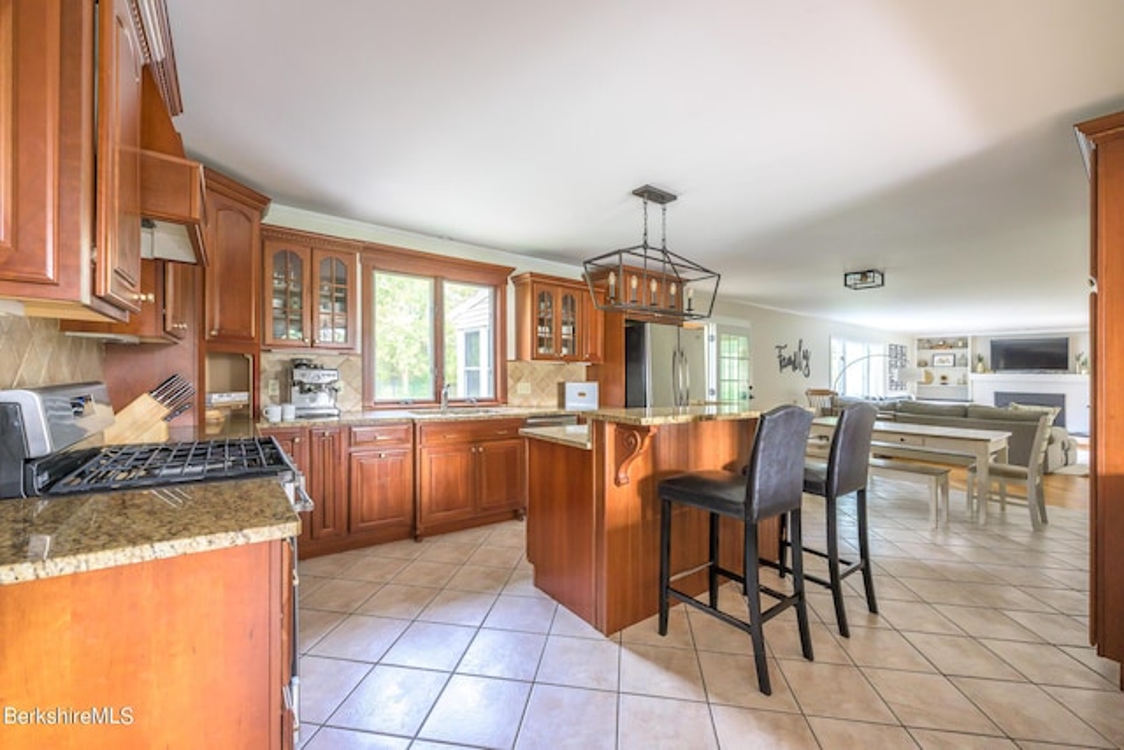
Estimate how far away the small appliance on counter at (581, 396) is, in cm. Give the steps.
Opposite edges: (559, 395), (599, 395)
True size ≈ 39.2 cm
Size in pixels = 599 - 559 = 40 px
Focal length ≈ 480 px
Distance from the camera = focal length × true size / size in pixels = 480 × 39.2 / 40 = 470.4 cm
